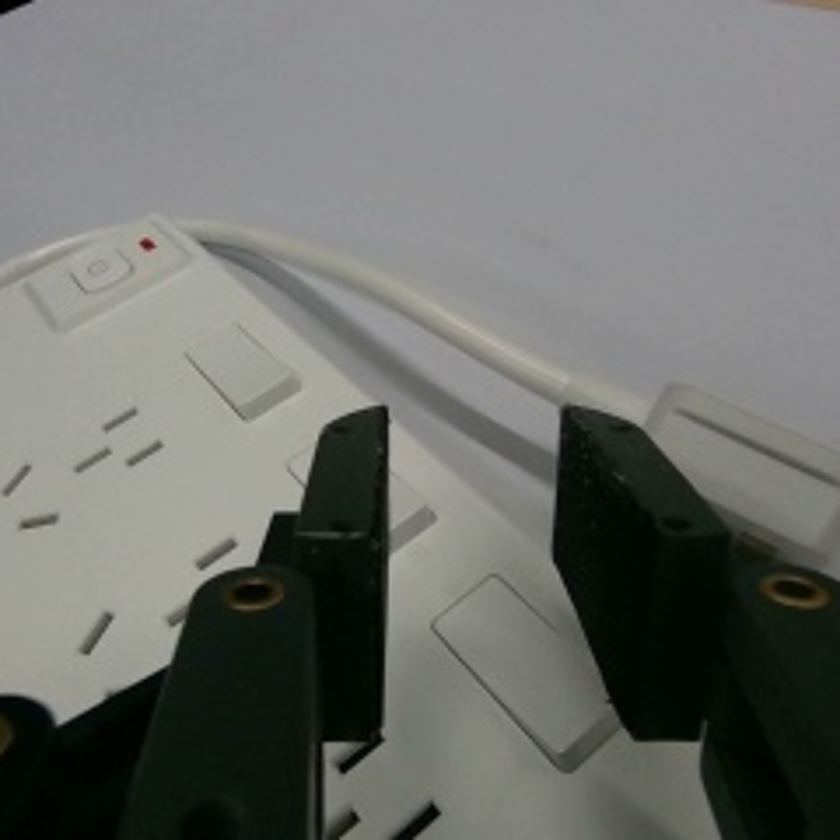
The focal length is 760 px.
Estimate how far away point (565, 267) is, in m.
0.208
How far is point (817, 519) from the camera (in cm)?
11.3
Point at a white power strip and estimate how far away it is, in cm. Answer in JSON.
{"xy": [106, 411], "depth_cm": 15.9}
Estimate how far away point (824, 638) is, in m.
0.062
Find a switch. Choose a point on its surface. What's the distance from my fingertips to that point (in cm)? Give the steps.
Where the fingertips would meet: at (468, 464), depth ≈ 11.2 cm
Switch: at (246, 376), depth ≈ 15.9 cm
Forward = object depth - fingertip depth = 15.9 - 11.2 = 4.7 cm
Right of the fingertips ≈ -4.2 cm
Down from the fingertips ≈ -1.6 cm
Straight-line distance = sqrt(forward^2 + right^2 + down^2) = sqrt(4.7^2 + (-4.2)^2 + (-1.6)^2) = 6.5 cm
